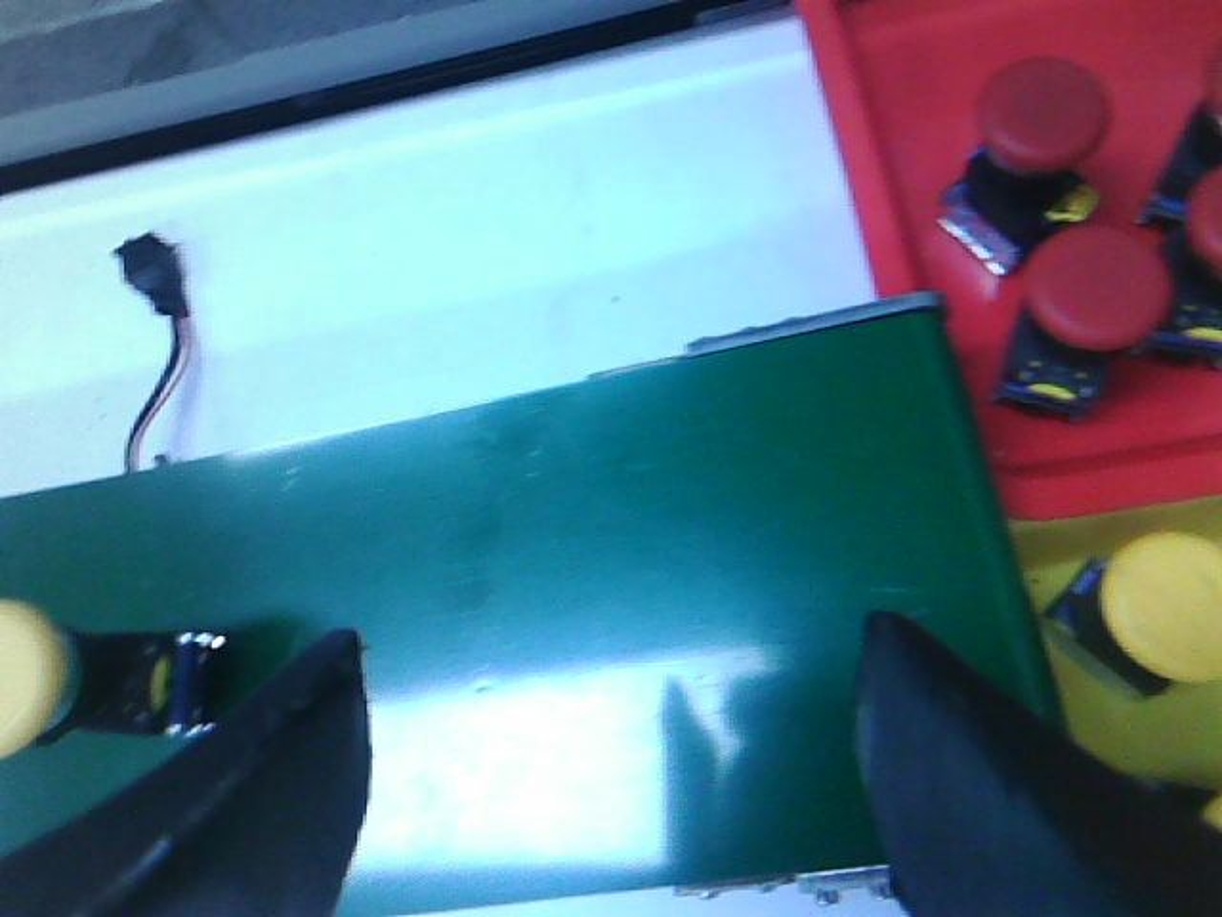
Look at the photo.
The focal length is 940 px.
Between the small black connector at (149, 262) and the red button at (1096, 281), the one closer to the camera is the red button.
